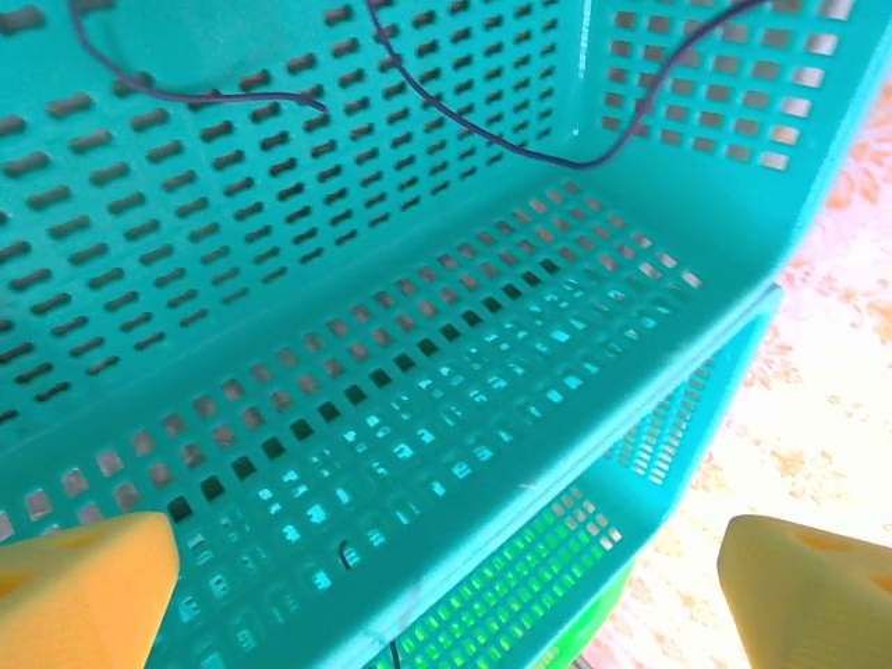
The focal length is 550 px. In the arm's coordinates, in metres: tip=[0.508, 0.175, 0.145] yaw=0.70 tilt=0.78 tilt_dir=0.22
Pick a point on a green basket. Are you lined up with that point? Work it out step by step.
Green basket: at (298, 331)
Going straight down, the gripper lands at: (169, 237)
Error right in the image ≈ 0.026 m
Error up in the image ≈ -0.047 m
Image right, in the arm's axes = (cos(yaw), sin(yaw)) = (cos(0.70), sin(0.70)) = (0.765, 0.644)
Image up, in the arm's axes = (-sin(yaw), cos(yaw)) = (-0.644, 0.765)
Move = error right × image right + error up × image up = 0.026 × (0.765, 0.644) + (-0.047) × (-0.644, 0.765) = (0.050, -0.019) m
Target = tip + move = (0.508, 0.175) + (0.050, -0.019) = (0.558, 0.156) m
Distance to move = √(0.050² + (-0.019)²) = 0.053 m
Lined up (within 0.02 m)? 0.053 ≥ 0.02, so no
